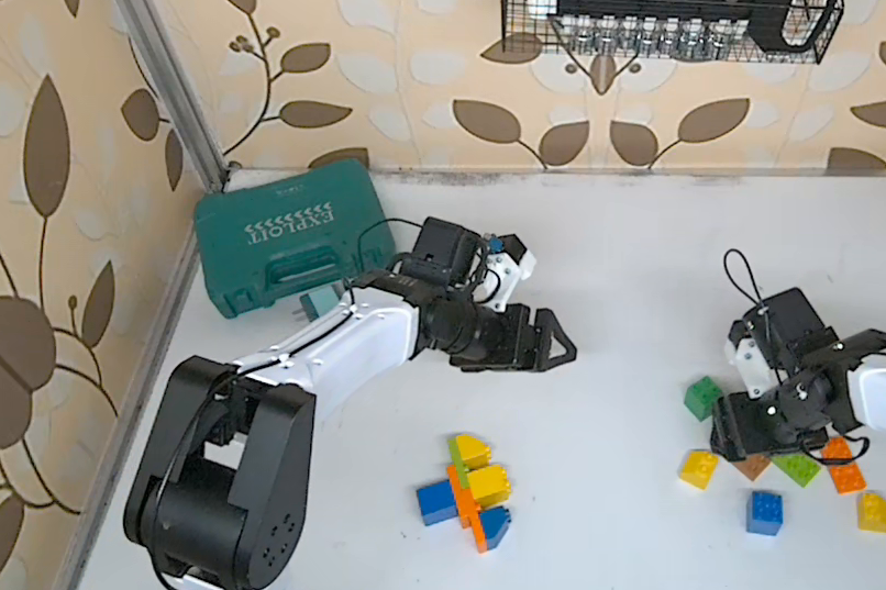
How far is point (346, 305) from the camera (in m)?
0.65
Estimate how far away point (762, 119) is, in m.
1.19
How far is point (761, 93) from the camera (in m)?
1.16
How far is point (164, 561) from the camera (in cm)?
50.8
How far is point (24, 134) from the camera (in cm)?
83.7
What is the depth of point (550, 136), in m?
1.21
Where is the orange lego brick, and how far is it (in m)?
(471, 511), 0.872 m
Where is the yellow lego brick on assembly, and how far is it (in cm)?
(490, 485), 89.6 cm
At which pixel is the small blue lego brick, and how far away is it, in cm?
(438, 502), 88.4 cm
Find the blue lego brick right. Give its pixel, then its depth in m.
(763, 509), 0.864 m
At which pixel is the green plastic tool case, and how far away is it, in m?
(265, 245), 1.089 m
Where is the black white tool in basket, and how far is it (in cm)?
(666, 4), 86.1 cm
